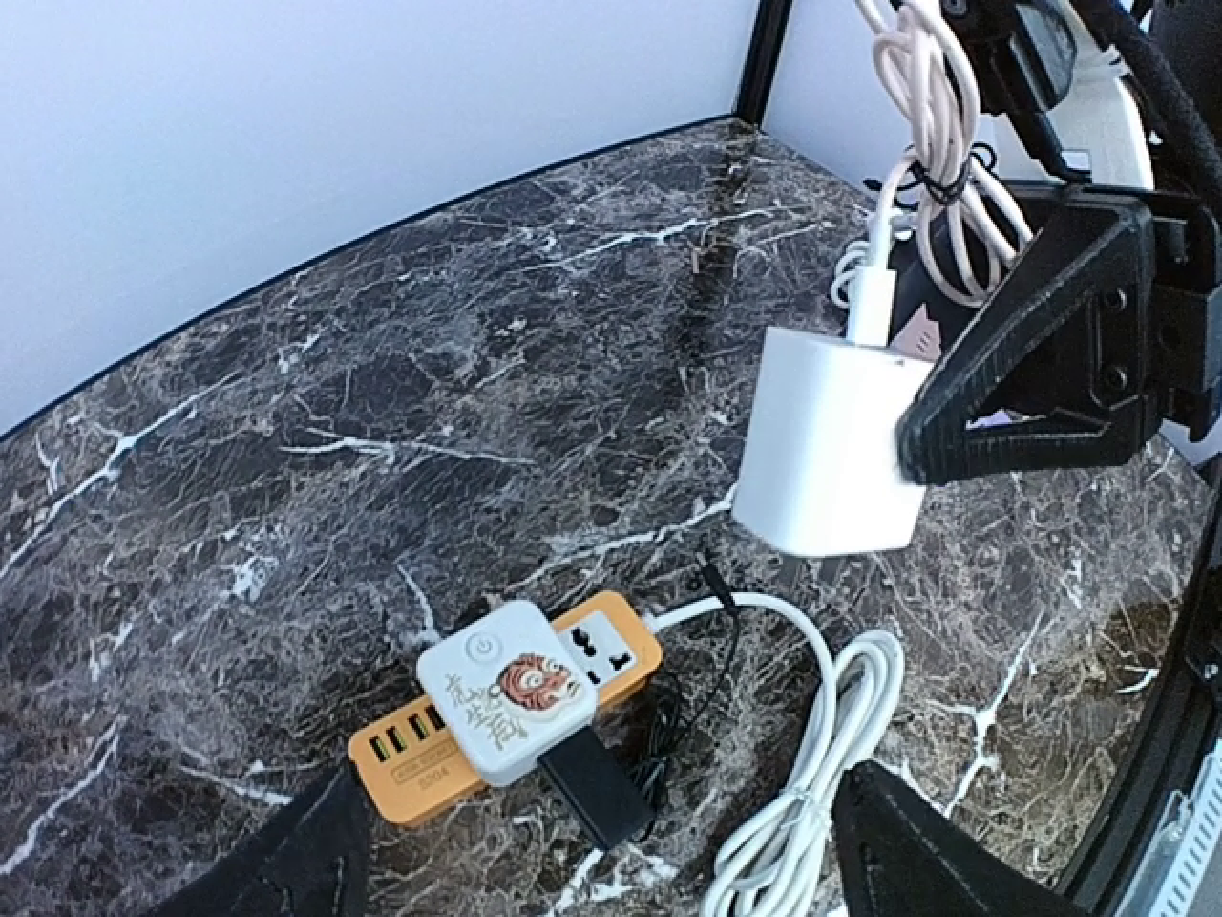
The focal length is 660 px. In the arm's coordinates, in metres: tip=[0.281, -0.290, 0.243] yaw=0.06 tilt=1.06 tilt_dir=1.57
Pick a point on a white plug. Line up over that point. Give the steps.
White plug: pixel (503, 679)
Where the gripper would land: (561, 856)
Error right in the picture ≈ -0.026 m
Error up in the picture ≈ 0.065 m
Picture right, in the arm's axes = (cos(yaw), sin(yaw)) = (cos(0.06), sin(0.06)) = (0.998, 0.060)
Picture up, in the arm's axes = (-sin(yaw), cos(yaw)) = (-0.060, 0.998)
Move = error right * picture right + error up * picture up = -0.026 * (0.998, 0.060) + 0.065 * (-0.060, 0.998) = (-0.030, 0.063) m
Goal = tip + move = (0.281, -0.290) + (-0.030, 0.063) = (0.251, -0.227) m
Length of the move = sqrt((-0.030)^2 + 0.063^2) = 0.070 m
Lined up before the move (within 0.02 m)? 0.070 >= 0.02, so no
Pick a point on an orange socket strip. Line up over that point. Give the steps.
Orange socket strip: pixel (413, 768)
Where the gripper would land: (561, 856)
Error right in the picture ≈ -0.069 m
Error up in the picture ≈ 0.036 m
Picture right, in the arm's axes = (cos(yaw), sin(yaw)) = (cos(0.06), sin(0.06)) = (0.998, 0.060)
Picture up, in the arm's axes = (-sin(yaw), cos(yaw)) = (-0.060, 0.998)
Move = error right * picture right + error up * picture up = -0.069 * (0.998, 0.060) + 0.036 * (-0.060, 0.998) = (-0.071, 0.032) m
Goal = tip + move = (0.281, -0.290) + (-0.071, 0.032) = (0.210, -0.258) m
Length of the move = sqrt((-0.071)^2 + 0.032^2) = 0.078 m
Lined up before the move (within 0.02 m)? 0.078 >= 0.02, so no
